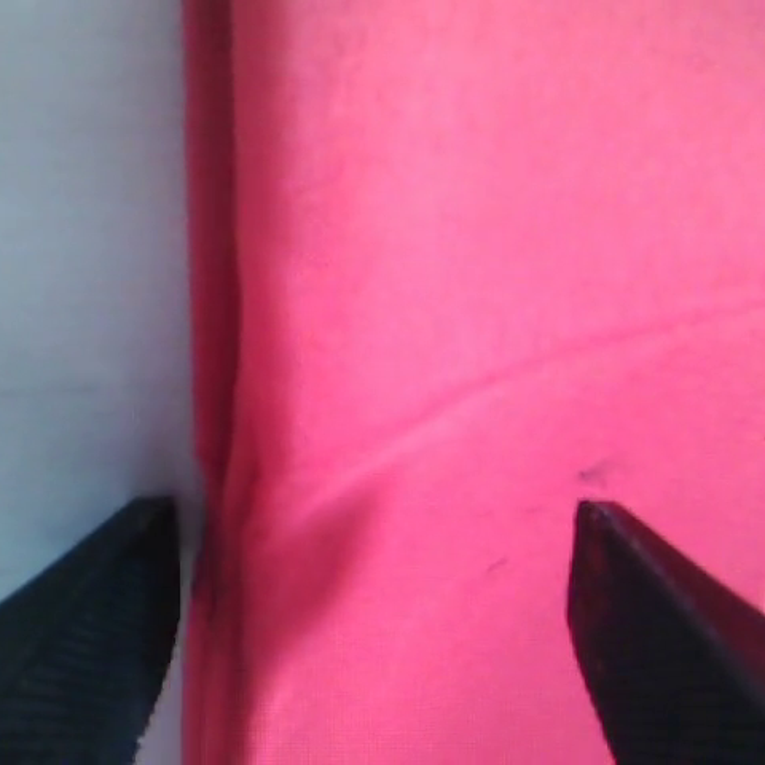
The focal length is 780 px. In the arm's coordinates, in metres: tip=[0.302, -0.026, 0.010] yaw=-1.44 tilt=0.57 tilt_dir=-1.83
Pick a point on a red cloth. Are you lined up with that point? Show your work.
Red cloth: at (533, 286)
Where the gripper would land: (315, 470)
Offset right in the image ≈ 0.048 m
Offset up in the image ≈ 0.022 m
Image right, in the arm's axes = (cos(yaw), sin(yaw)) = (cos(-1.44), sin(-1.44)) = (0.130, -0.991)
Image up, in the arm's axes = (-sin(yaw), cos(yaw)) = (0.991, 0.130)
Move = offset right * image right + offset up * image up = 0.048 * (0.130, -0.991) + 0.022 * (0.991, 0.130) = (0.028, -0.045) m
Goal = tip + move = (0.302, -0.026) + (0.028, -0.045) = (0.330, -0.071) m
Length of the move = sqrt(0.028^2 + (-0.045)^2) = 0.053 m
Lined up (within 0.02 m)? 0.053 >= 0.02, so no
